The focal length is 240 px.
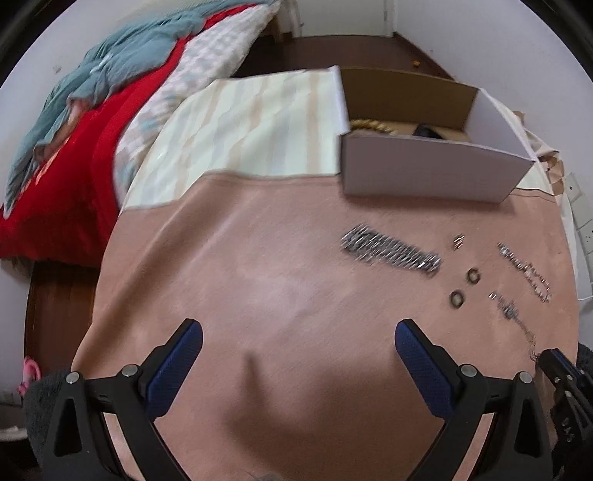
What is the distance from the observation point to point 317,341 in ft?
0.503

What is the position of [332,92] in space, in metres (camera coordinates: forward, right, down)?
(0.271, 0.048, -0.200)

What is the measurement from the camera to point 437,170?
0.156m

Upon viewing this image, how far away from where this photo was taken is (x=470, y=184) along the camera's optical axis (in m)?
0.163

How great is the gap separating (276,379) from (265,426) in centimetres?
3.9

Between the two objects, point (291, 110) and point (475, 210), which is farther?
point (291, 110)

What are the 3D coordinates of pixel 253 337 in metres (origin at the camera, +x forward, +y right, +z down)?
(0.160, -0.031, 0.071)

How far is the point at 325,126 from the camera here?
0.791 ft

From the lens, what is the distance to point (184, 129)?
0.283m

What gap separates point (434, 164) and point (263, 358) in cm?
19.2

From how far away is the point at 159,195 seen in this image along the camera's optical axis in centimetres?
23.2

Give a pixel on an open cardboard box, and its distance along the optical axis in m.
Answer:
[429, 160], 0.147 m

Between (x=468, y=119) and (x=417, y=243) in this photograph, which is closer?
(x=417, y=243)

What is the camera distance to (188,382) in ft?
0.486

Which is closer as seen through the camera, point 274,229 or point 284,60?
point 274,229

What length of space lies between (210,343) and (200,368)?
0.023m

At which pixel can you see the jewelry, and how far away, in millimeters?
(392, 252), 173 millimeters

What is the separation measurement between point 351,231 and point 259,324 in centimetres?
10.2

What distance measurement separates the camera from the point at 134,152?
10.71 inches

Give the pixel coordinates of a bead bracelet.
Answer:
(368, 125)
